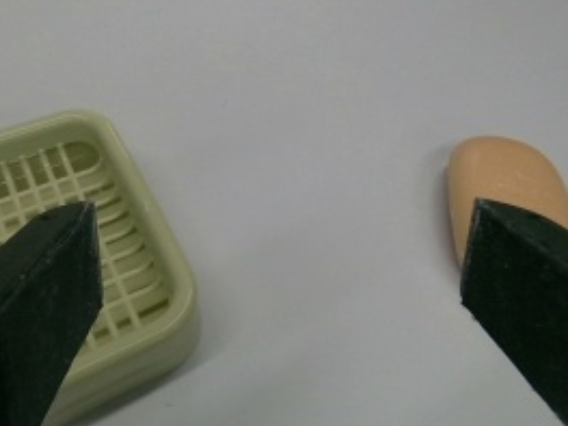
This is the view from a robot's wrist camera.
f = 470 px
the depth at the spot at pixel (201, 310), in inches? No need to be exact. 8 inches
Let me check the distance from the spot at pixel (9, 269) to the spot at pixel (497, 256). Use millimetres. 85 millimetres
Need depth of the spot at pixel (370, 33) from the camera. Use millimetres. 333 millimetres
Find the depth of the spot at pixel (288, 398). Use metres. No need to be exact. 0.18 metres
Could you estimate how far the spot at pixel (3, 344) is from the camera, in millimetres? 61 millimetres
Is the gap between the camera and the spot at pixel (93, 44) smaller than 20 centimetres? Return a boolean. false
